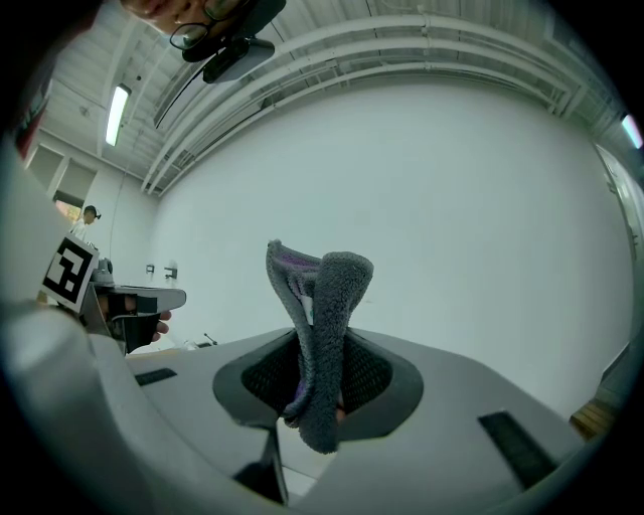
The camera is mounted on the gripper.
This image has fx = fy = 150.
Depth to the point at column 325, row 174, please.
1) 33.2cm 2) 70.8cm
2) 70.8cm
How far back from the lens is the point at column 308, row 312?
1) 5.8cm 2) 2.2cm 3) 9.6cm 4) 3.5cm
3) 9.6cm
Give me the range from the camera to the point at column 420, row 332.
1) 20.6cm 2) 42.9cm
2) 42.9cm
